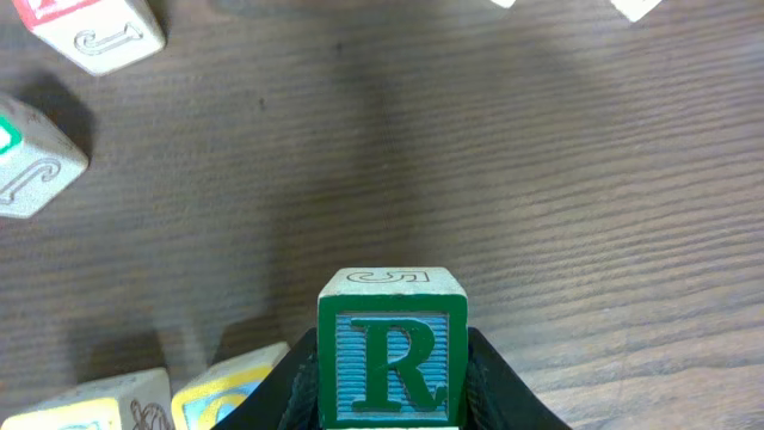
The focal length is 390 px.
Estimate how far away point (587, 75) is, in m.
0.163
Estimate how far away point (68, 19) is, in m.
0.118
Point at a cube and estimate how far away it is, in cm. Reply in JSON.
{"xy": [390, 308], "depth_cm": 7.8}
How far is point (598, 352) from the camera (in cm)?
14.9
